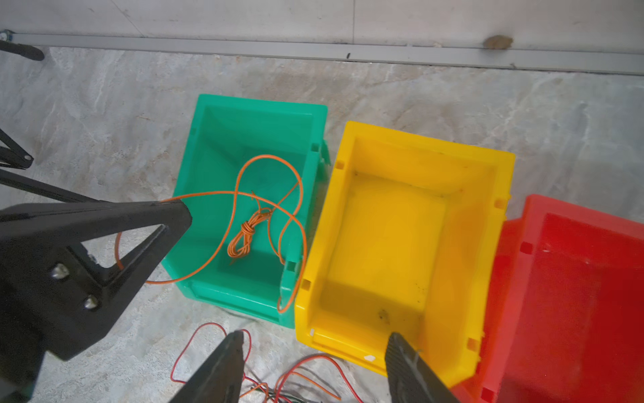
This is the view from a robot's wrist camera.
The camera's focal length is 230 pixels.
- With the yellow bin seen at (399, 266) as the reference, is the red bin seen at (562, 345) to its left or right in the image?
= right
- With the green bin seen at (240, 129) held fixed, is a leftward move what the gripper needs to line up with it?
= Yes
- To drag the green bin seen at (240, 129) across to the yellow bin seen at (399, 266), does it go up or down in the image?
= down
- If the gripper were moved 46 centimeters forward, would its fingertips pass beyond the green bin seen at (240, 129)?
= Yes
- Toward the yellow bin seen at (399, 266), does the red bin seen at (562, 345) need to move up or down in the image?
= up
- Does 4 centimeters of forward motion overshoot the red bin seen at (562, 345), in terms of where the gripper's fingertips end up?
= No
